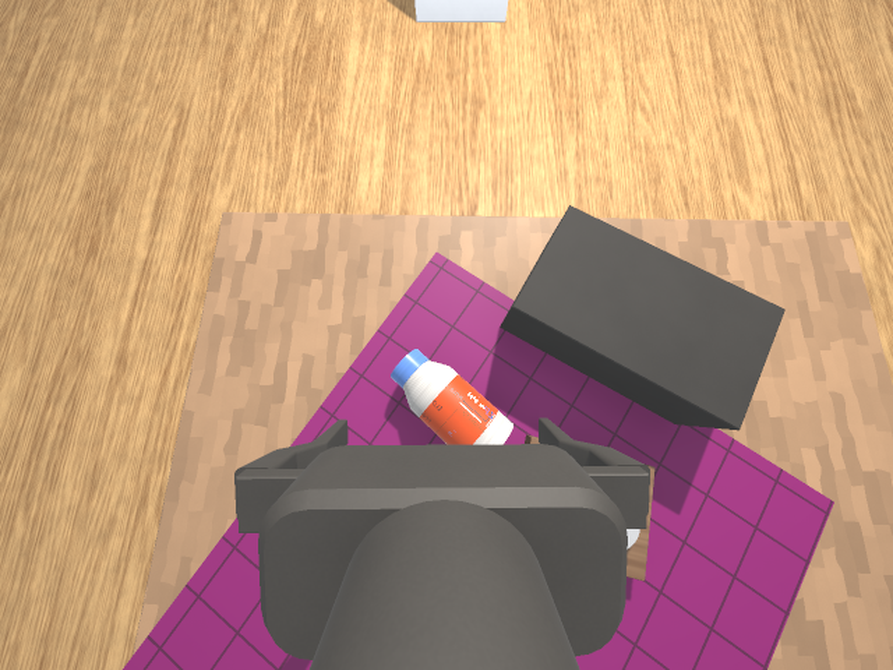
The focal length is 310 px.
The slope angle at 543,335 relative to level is 90°.
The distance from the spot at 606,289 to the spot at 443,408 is 5.5 inches.
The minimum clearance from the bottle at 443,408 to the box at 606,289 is 2.2 inches.
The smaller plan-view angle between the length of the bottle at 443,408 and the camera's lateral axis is 42°.
